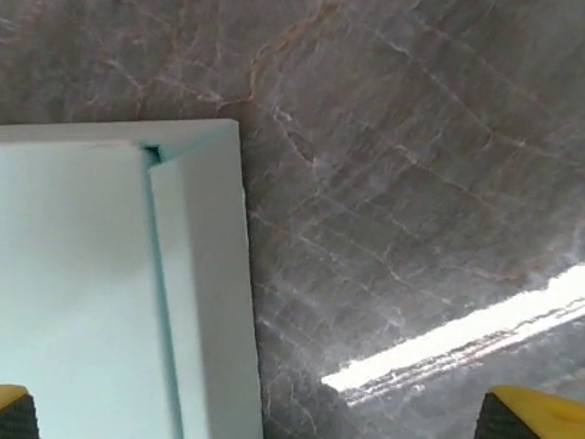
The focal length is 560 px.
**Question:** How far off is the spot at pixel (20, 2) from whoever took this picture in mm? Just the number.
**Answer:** 149

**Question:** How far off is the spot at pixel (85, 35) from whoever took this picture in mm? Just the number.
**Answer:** 148

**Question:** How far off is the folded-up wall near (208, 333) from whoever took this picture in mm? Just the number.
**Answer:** 120

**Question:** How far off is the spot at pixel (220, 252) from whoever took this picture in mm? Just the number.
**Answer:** 129

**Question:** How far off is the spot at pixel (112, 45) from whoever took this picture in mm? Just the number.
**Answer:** 147

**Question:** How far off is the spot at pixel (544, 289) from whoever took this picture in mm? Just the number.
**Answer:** 139

